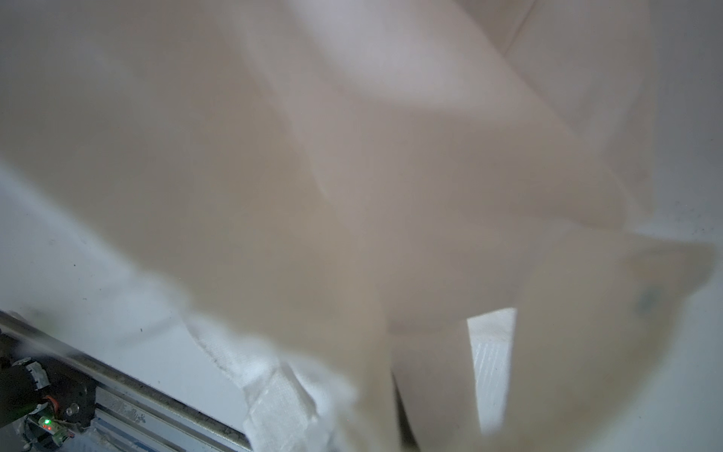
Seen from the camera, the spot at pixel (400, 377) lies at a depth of 232 mm.
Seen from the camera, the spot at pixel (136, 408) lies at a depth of 321 mm.
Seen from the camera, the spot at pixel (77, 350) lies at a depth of 345 mm.
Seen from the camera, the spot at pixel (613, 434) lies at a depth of 192 mm.
